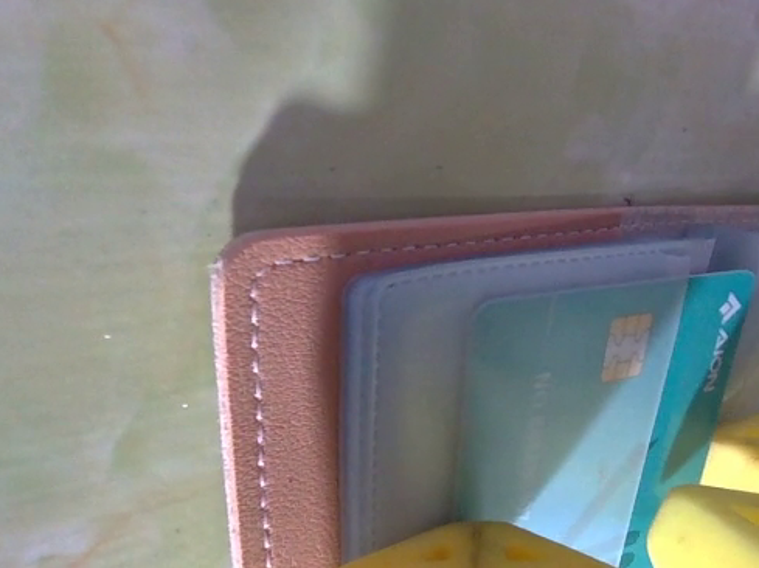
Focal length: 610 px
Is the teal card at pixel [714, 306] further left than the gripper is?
No.
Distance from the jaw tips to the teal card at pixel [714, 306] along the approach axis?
Approximately 24 millimetres.
